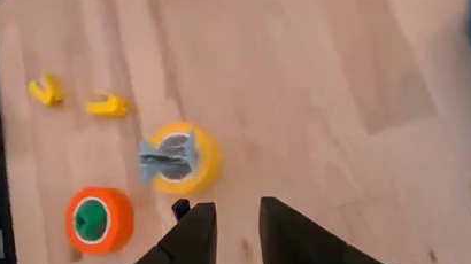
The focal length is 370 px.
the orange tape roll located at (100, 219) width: 6 cm.
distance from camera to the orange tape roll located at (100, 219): 33 cm.
